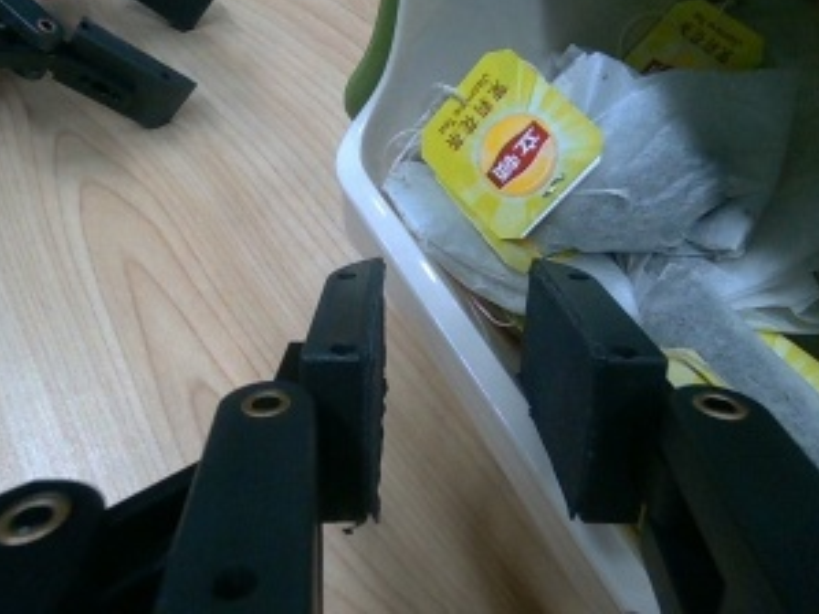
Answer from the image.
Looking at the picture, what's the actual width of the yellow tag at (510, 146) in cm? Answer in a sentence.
I'd estimate 3.0 cm.
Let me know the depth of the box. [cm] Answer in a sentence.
Its depth is about 12.2 cm.
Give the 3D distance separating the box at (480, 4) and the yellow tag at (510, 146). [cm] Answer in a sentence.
I'd say 3.0 cm.
